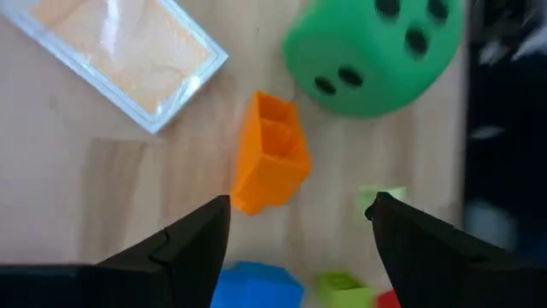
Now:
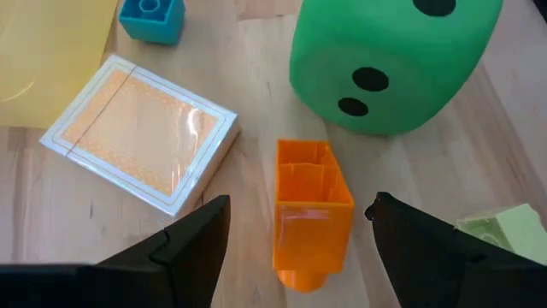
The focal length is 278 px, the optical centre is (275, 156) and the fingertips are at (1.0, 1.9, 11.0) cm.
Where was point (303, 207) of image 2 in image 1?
[275, 162]
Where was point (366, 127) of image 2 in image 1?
[328, 104]
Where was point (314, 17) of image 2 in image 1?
[330, 11]
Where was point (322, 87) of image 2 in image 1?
[309, 62]
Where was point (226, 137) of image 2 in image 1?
[213, 74]
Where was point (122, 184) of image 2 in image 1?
[102, 89]
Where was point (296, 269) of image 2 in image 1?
[248, 200]
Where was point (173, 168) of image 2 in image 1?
[159, 90]
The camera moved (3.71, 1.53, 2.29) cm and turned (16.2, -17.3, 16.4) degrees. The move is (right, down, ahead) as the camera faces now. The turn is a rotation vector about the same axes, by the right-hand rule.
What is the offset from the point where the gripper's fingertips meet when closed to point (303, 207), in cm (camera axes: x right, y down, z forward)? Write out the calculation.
In image 1: (275, 162)
Lens distortion: small
With the camera's turn undone = (275, 162) rotated by (-16.2, 17.3, -16.4) degrees = (377, 232)
Shift in x = 377 − 303 = 74 px
Pixels from centre = 377 − 275 = 102 px
Depth = (focal length × move right − pixels from centre × move ahead) ÷ shift = (278 × 3.71 − 102 × 2.29) ÷ 74 = (1031.38 − 233.58) ÷ 74 = 797.8 ÷ 74 = 10.8 cm
Right of the camera = (x − centre x) × depth ÷ focal length = (303 − 275) × 10.8 ÷ 278 = 1.1 cm
Down from the camera = (y − centre y) × depth ÷ focal length = (207 − 156) × 10.8 ÷ 278 = 2.0 cm
From the fingertips = (right, down, depth) − fingertips = (1.1, 2.0, 10.8) − (1.0, 1.9, 11.0) = (0.1, 0.1, -0.2) cm
Would the fingertips close on that exact spot? yes
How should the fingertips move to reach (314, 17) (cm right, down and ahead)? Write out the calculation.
In image 1: (330, 11)
Lens distortion: small
With the camera's turn undone = (330, 11) rotated by (-16.2, 17.3, -16.4) degrees = (380, 71)
Shift in x = 380 − 314 = 66 px
Pixels from centre = 380 − 275 = 105 px
Depth = (focal length × move right − pixels from centre × move ahead) ÷ shift = (278 × 3.71 − 105 × 2.29) ÷ 66 = (1031.38 − 240.45) ÷ 66 = 790.93 ÷ 66 = 12.0 cm
Right of the camera = (x − centre x) × depth ÷ focal length = (314 − 275) × 12.0 ÷ 278 = 1.7 cm
Down from the camera = (y − centre y) × depth ÷ focal length = (17 − 156) × 12.0 ÷ 278 = -6.0 cm
From the fingertips = (right, down, depth) − fingertips = (1.7, -6.0, 12.0) − (1.0, 1.9, 11.0) = (0.7, -7.9, 1.0) cm
Would the fingertips close on that exact spot? no
